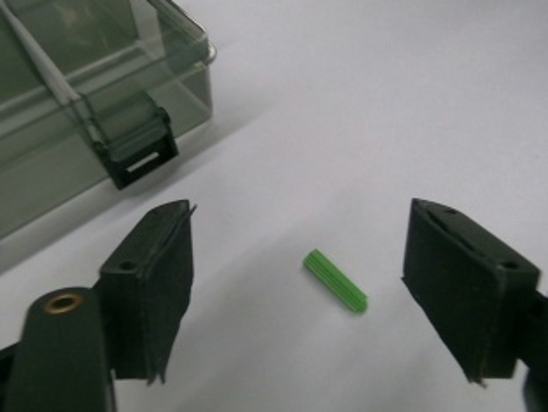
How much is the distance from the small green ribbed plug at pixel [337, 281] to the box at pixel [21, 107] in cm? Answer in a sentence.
Measured in 3D, the distance from the small green ribbed plug at pixel [337, 281] to the box at pixel [21, 107] is 15.0 cm.

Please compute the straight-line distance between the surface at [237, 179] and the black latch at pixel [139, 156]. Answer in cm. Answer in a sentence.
The Euclidean distance from the surface at [237, 179] to the black latch at pixel [139, 156] measures 3.8 cm.

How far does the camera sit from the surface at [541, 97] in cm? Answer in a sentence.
The picture puts the surface at [541, 97] at a depth of 18.3 cm.

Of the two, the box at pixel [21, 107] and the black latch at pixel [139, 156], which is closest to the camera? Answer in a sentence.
Out of the box at pixel [21, 107] and the black latch at pixel [139, 156], closest to the camera is the black latch.

